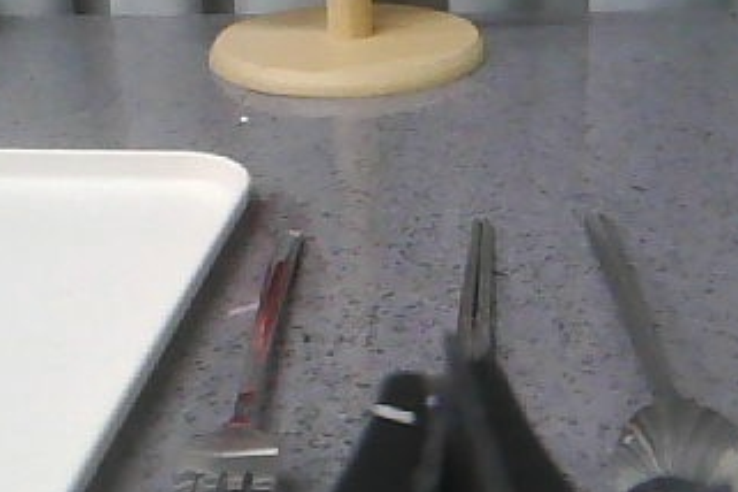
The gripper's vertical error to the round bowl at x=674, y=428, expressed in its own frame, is 95 millimetres down.
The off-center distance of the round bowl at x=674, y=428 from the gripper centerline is 58 millimetres to the right.
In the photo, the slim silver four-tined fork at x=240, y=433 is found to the left of the gripper.
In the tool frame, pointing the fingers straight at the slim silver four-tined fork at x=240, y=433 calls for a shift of 53 millimetres to the left and 102 millimetres down.
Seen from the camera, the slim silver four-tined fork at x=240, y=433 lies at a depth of 293 millimetres.
